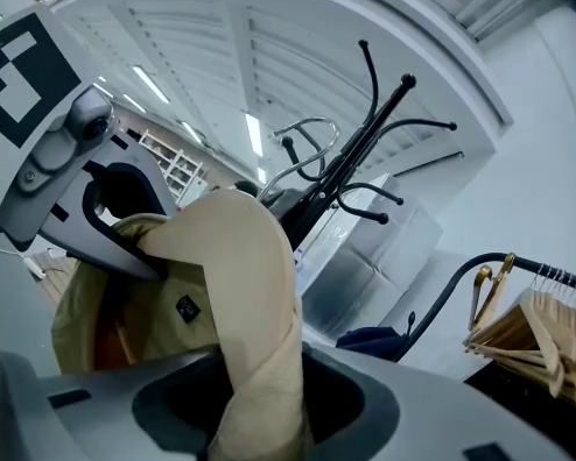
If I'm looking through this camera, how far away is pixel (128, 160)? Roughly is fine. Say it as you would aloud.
ninety-eight millimetres
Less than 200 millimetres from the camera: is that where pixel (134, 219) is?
yes
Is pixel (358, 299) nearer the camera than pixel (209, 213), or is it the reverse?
pixel (209, 213)
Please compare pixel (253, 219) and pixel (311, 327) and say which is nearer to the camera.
pixel (253, 219)
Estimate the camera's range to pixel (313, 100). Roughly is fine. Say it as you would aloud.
one thousand six hundred ninety-two millimetres
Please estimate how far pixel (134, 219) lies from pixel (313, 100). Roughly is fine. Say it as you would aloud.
two thousand one hundred thirty-two millimetres
